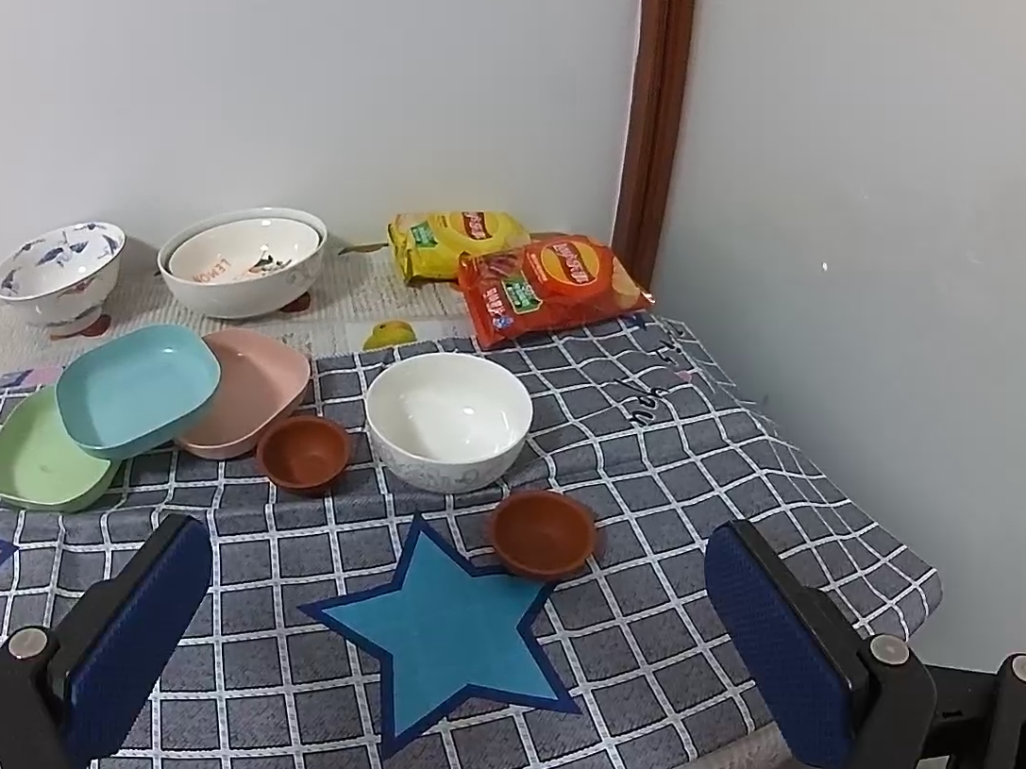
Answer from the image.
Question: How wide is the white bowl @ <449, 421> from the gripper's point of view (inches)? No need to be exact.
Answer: approximately 5 in

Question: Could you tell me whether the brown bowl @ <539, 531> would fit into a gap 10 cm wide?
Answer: yes

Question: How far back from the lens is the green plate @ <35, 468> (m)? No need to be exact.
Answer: approximately 0.41 m

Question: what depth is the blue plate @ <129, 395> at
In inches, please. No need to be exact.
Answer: approximately 17 in

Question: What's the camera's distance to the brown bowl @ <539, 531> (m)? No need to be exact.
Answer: approximately 0.39 m

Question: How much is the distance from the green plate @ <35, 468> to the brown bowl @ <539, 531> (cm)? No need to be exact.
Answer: approximately 43 cm

